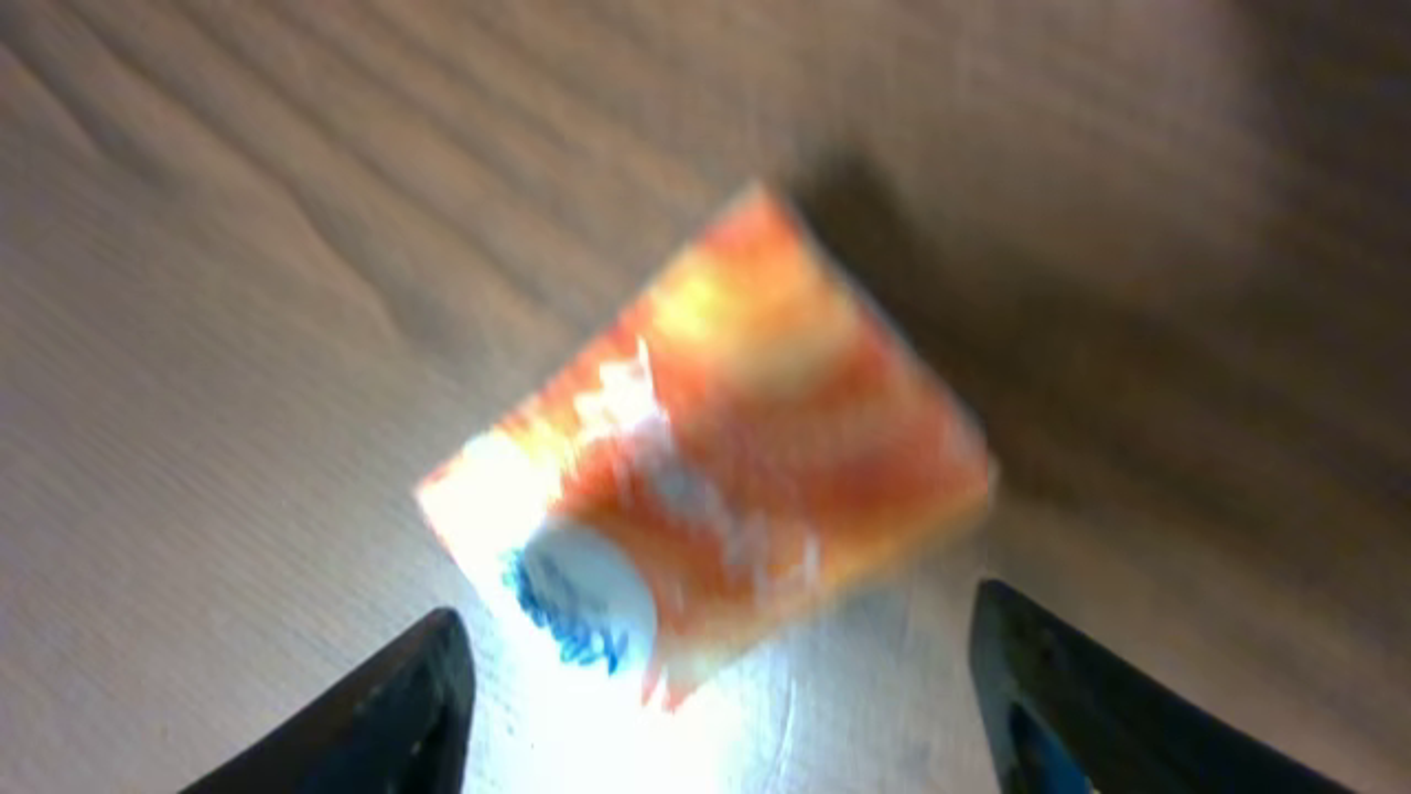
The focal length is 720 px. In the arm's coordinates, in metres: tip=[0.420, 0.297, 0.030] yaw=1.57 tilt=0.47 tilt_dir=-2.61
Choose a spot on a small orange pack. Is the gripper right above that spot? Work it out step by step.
Small orange pack: pixel (706, 473)
Spot straight below the gripper: (709, 640)
Gap right in the picture ≈ 0.001 m
Gap up in the picture ≈ 0.024 m
Picture right, in the arm's axes = (cos(yaw), sin(yaw)) = (cos(1.57), sin(1.57)) = (0.001, 1.000)
Picture up, in the arm's axes = (-sin(yaw), cos(yaw)) = (-1.000, 0.001)
Move = gap right * picture right + gap up * picture up = 0.001 * (0.001, 1.000) + 0.024 * (-1.000, 0.001) = (-0.024, 0.001) m
Target = tip + move = (0.420, 0.297) + (-0.024, 0.001) = (0.396, 0.298) m
Distance to move = sqrt((-0.024)^2 + 0.001^2) = 0.024 m
Lined up (within 0.02 m)? 0.024 >= 0.02, so no
